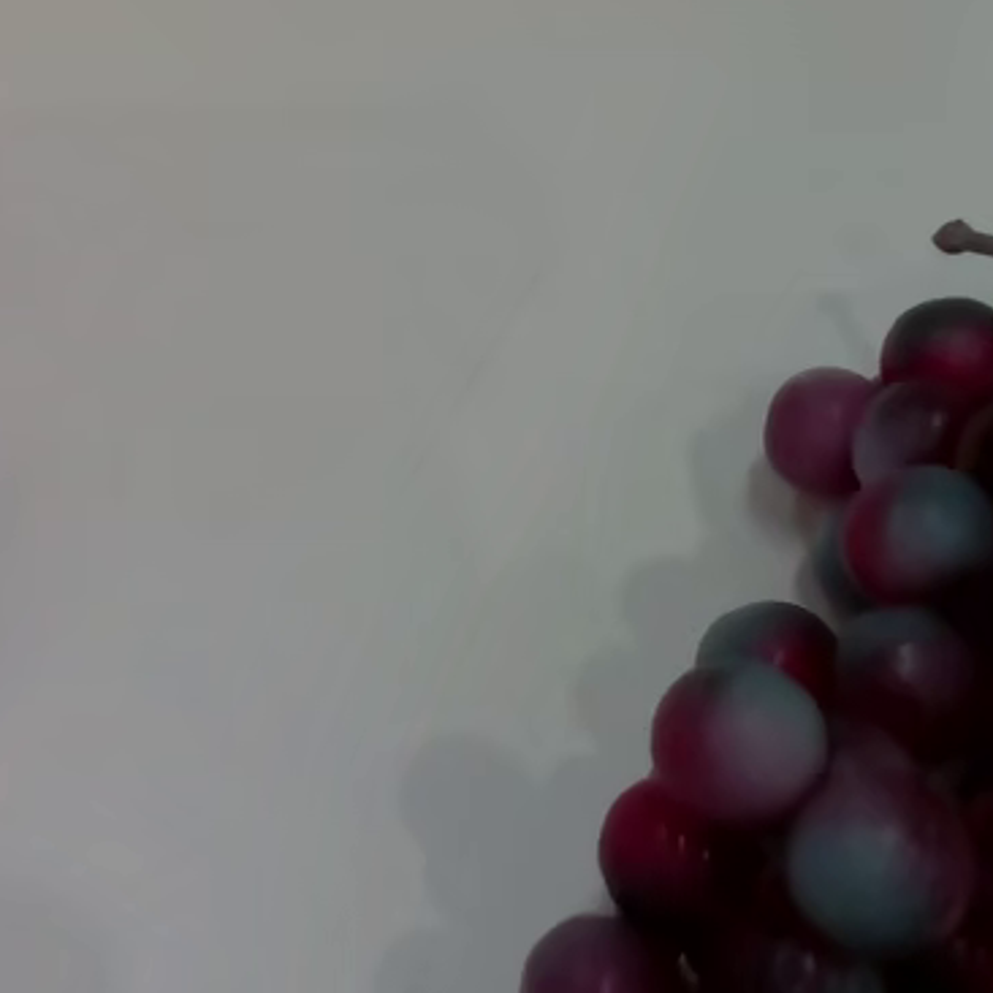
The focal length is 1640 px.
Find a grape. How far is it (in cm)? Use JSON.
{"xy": [926, 807], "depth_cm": 15.7}
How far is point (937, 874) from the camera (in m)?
0.15
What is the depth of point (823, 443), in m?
0.20
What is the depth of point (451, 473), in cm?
22.6
